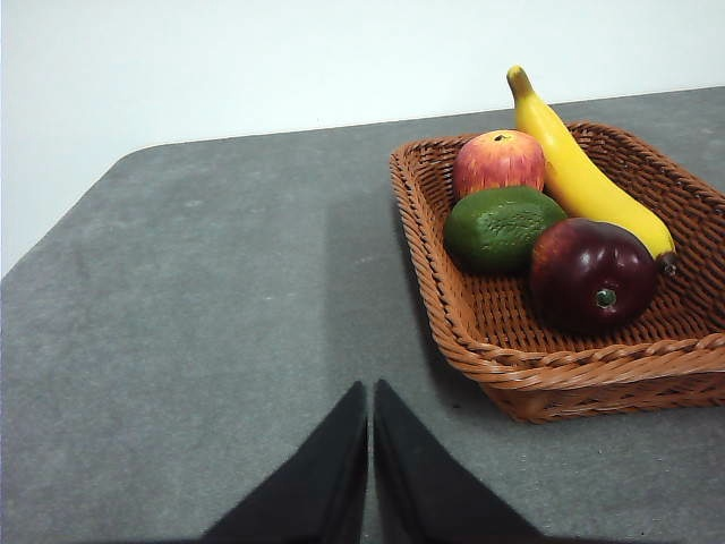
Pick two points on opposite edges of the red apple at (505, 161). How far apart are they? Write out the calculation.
Real size: about 6.4 cm
Endpoints: (454, 167), (544, 158)
Apparent size = sqrt((544 - 454)^2 + (167 - 158)^2) = 90 px
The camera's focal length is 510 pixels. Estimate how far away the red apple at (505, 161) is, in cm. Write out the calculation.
Depth = focal length * real size / apparent size = 510 * 6.4 / 90 = 36.3 cm
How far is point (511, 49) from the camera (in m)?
0.662
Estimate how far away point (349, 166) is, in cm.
57.6
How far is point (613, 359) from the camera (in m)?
0.206
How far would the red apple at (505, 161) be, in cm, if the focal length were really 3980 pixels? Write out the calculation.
Depth = focal length * real size / apparent size = 3980 * 6.4 / 90 = 283.0 cm
